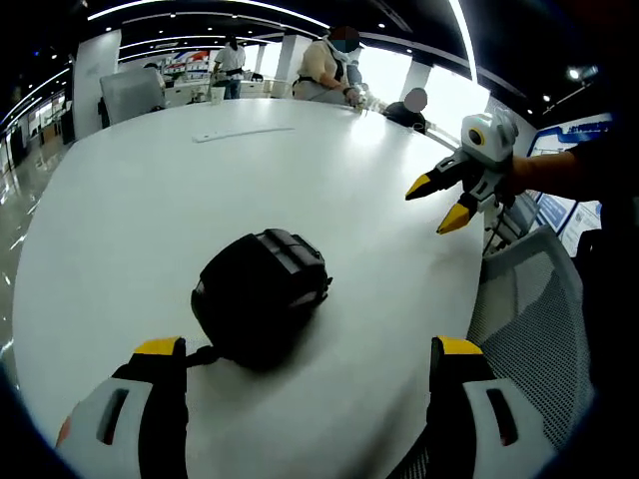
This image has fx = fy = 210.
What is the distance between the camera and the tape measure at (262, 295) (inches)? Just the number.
3.6

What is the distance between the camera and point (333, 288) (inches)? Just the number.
8.0

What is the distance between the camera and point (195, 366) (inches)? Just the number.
4.7

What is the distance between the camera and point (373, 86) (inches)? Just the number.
158.5

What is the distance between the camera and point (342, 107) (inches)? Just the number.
52.8

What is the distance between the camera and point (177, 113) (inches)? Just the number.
23.5

